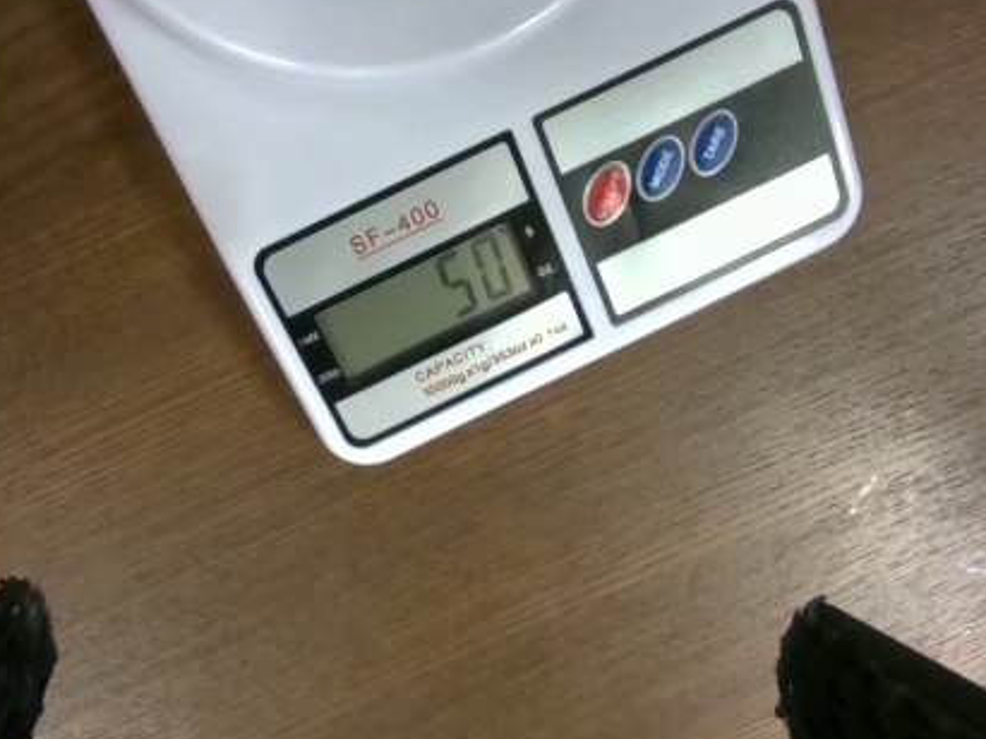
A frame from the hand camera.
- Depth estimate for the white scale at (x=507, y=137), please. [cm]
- 18.1 centimeters
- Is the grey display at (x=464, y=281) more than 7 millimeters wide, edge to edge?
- yes
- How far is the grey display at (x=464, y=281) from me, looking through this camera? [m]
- 0.190 meters
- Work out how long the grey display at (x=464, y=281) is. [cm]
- 5.1 centimeters
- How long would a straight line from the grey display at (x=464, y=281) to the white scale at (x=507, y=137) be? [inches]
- 1.4 inches
